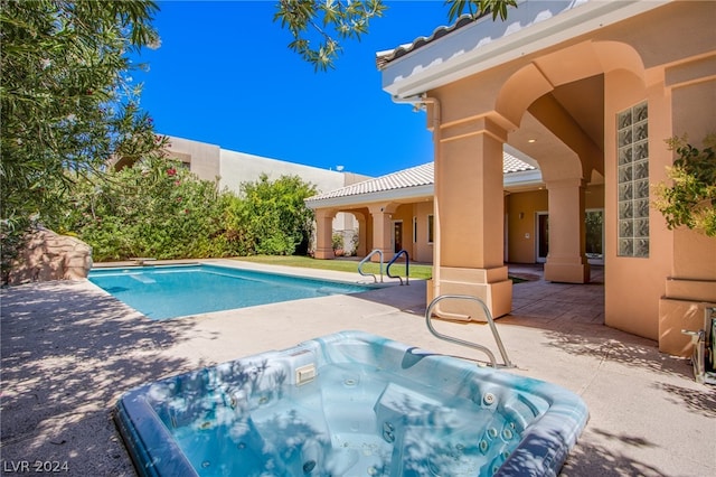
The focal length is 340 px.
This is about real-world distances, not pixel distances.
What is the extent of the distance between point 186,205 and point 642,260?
69.6 feet

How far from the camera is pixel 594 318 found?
645 centimetres

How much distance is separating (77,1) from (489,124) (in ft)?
19.3

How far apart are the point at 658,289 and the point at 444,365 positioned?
339 cm

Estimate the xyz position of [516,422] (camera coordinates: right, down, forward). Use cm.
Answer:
(152, 177, 331)

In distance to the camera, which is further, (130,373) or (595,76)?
(595,76)

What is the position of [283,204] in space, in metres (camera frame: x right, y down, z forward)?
(-5.32, -2.44, 24.58)

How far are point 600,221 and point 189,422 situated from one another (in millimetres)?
17669

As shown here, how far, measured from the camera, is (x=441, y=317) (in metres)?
6.54

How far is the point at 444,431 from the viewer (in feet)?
12.1

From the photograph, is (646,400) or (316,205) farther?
(316,205)

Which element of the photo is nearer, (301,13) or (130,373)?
(301,13)

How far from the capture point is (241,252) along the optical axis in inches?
950

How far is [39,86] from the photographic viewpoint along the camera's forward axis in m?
2.47

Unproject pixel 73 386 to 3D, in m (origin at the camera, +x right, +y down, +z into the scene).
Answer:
(-2.94, 1.53, 3.55)

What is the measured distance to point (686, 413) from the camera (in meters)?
3.03

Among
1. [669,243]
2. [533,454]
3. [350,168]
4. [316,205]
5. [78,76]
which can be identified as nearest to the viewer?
[533,454]

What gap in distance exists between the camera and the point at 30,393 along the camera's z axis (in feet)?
11.1

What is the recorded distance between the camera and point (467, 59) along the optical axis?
19.1 feet

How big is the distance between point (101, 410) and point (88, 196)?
2.51 meters

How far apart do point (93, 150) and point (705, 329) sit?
6829 mm

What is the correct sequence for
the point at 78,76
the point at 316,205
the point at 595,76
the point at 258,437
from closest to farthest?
the point at 78,76 < the point at 258,437 < the point at 595,76 < the point at 316,205

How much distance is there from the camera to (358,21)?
259cm
